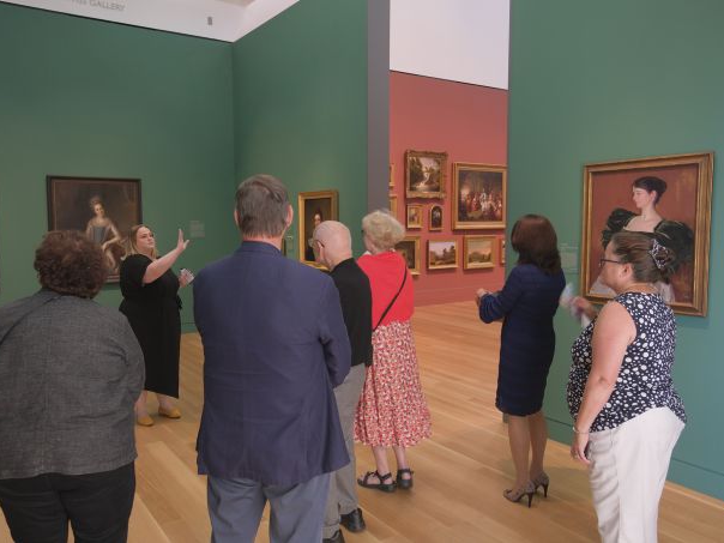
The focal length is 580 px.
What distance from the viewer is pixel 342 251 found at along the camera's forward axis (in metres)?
3.42

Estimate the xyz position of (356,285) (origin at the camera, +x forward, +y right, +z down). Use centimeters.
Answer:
(342, -3, 9)

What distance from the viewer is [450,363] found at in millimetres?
8616

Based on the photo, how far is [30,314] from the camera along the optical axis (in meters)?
2.20

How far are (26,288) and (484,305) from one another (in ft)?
27.0

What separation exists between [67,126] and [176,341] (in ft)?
17.8

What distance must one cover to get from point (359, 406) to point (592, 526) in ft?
5.96

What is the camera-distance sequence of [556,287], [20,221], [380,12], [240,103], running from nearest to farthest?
[556,287], [380,12], [20,221], [240,103]

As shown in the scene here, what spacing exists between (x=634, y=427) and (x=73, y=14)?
33.3 ft

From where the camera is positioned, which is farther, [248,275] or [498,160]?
[498,160]

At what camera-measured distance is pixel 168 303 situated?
6.00m

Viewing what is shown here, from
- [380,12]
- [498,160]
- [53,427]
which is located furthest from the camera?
[498,160]

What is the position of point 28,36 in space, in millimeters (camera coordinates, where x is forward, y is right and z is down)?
(8947, -5282, -3717)

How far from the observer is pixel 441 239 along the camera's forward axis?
1416 cm

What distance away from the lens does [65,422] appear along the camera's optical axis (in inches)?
86.7

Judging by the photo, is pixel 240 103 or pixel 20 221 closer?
pixel 20 221

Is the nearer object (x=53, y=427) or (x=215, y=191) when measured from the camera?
(x=53, y=427)

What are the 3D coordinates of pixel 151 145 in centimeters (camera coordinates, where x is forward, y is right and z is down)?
(1025, -379, -227)

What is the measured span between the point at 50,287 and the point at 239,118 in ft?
29.9

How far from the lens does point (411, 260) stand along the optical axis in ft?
44.9

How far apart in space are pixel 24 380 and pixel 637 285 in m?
2.73

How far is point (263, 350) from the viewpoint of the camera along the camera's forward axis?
2.20 m

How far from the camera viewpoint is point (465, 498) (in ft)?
14.6
